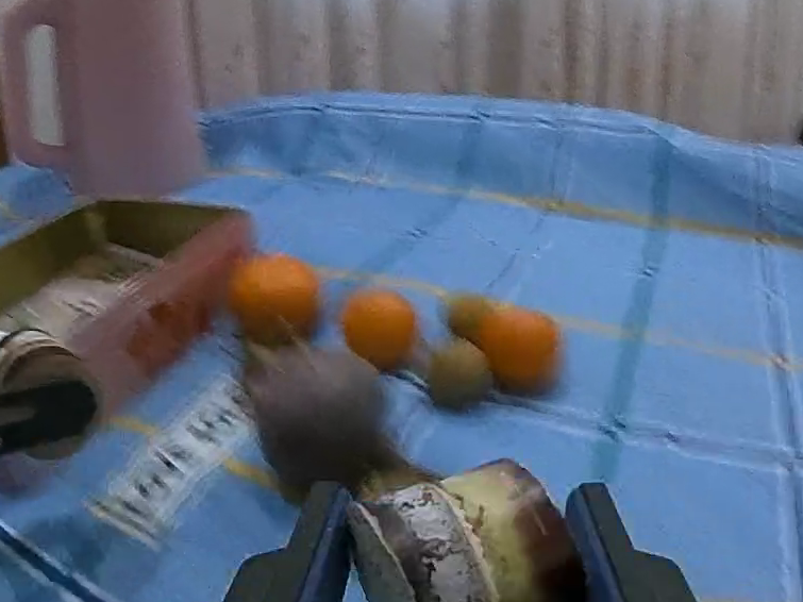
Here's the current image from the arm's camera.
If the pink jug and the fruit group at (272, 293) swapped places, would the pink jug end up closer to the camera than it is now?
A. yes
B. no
A.
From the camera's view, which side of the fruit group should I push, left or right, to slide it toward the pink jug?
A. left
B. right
B.
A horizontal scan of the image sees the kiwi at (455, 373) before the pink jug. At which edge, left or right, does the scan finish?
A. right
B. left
B.
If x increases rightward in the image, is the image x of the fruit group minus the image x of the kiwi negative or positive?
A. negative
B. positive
A.
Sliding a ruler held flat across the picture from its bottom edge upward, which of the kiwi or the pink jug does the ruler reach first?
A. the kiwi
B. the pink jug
A.
